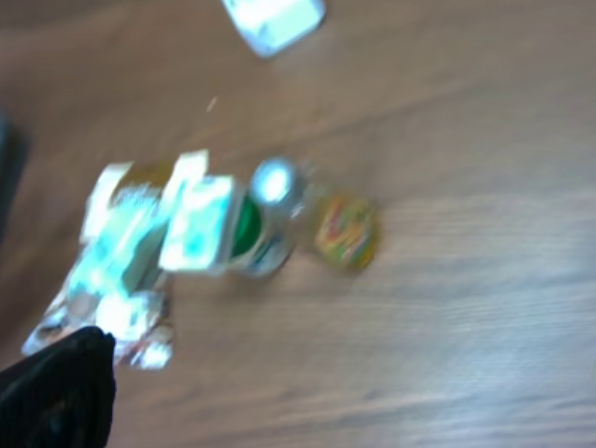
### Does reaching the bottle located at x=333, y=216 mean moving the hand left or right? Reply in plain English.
From the hand's current position, the bottle located at x=333, y=216 is to the left.

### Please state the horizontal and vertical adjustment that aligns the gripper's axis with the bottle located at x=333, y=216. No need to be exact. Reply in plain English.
To line the gripper up with the bottle located at x=333, y=216 in its own frame, it should move 0.03 metres to the left and 0.11 metres down.

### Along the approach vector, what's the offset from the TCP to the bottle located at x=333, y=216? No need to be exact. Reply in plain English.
Along where the gripper points, the separation between its tips and the bottle located at x=333, y=216 is 0.25 metres.

